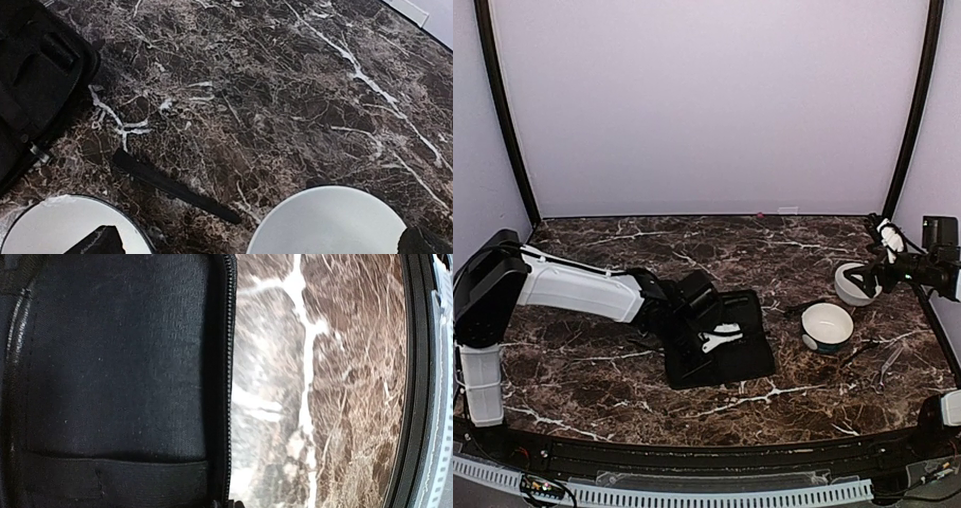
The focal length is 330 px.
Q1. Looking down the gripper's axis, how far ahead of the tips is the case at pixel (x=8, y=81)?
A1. 6.9 inches

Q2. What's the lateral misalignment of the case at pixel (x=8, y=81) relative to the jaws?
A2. 9.9 inches left

